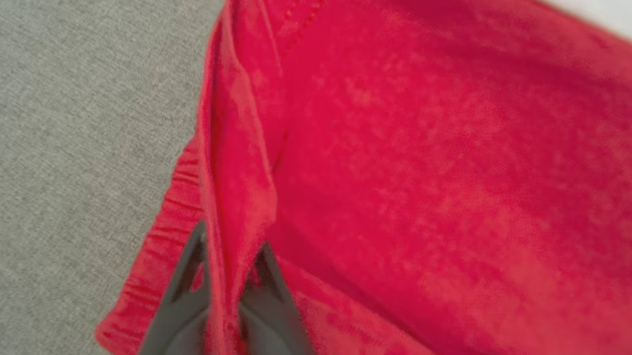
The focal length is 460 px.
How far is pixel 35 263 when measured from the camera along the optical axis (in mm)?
141

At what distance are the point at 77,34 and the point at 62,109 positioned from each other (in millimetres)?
36

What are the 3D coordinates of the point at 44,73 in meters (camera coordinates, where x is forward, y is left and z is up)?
(0.169, 0.108, 0.043)

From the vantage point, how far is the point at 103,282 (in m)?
0.14

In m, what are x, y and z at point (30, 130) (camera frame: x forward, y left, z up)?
(0.159, 0.108, 0.018)

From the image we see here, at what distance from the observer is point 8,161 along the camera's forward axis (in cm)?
15.3

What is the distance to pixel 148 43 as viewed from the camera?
0.584 ft

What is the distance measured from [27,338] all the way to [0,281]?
23mm

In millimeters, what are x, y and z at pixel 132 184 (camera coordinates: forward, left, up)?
(155, 64, -2)

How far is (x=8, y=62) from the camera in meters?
0.17

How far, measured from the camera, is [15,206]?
0.15 metres

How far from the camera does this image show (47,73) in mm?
169

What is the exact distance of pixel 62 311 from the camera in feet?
0.45

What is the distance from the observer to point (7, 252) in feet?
0.46

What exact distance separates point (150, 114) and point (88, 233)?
0.05m
